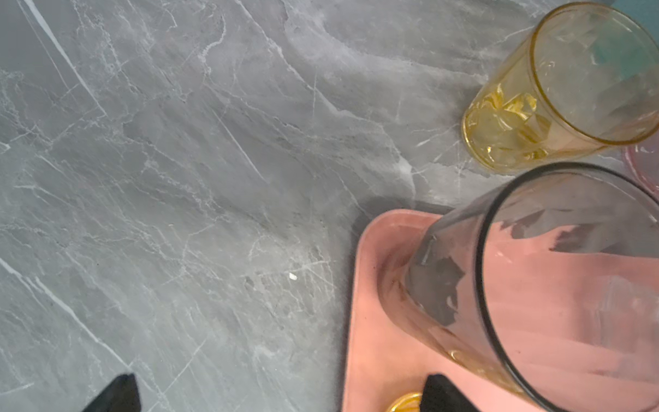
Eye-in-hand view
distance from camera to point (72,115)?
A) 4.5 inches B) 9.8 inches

B

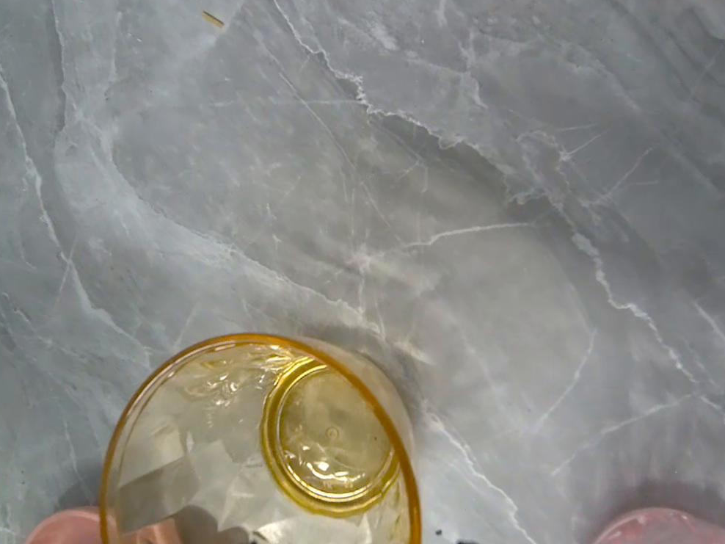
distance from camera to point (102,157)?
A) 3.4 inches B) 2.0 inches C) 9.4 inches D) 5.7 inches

C

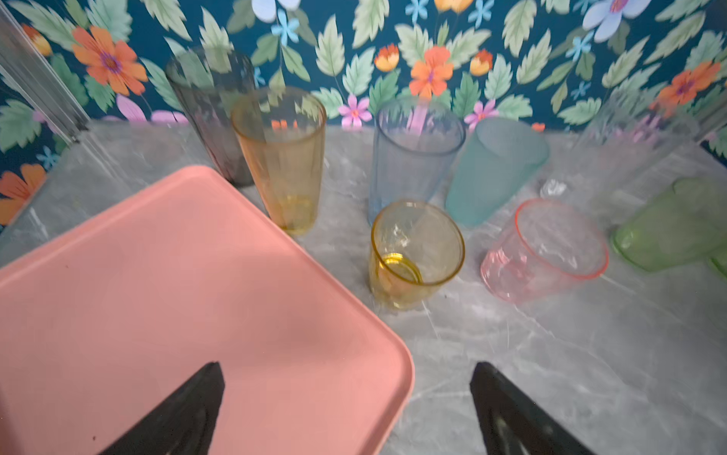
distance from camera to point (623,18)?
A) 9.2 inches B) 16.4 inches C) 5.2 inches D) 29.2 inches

B

